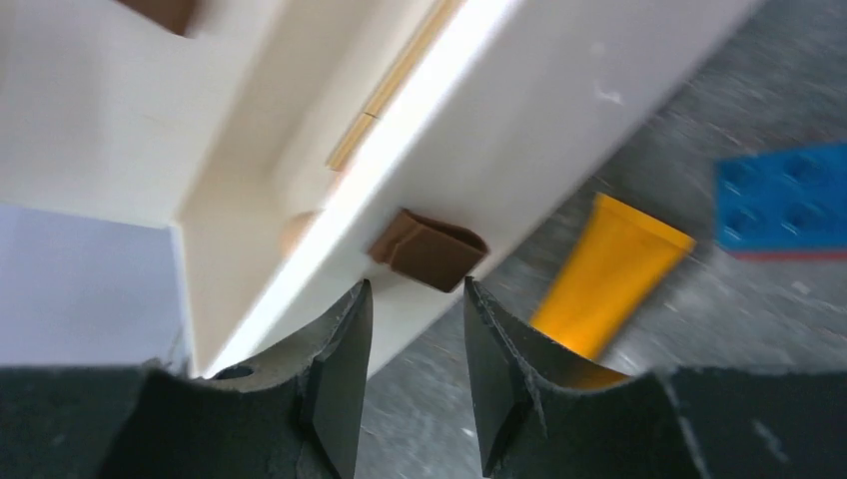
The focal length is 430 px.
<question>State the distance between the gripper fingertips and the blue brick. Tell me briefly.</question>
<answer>My estimate: 12.3 cm.</answer>
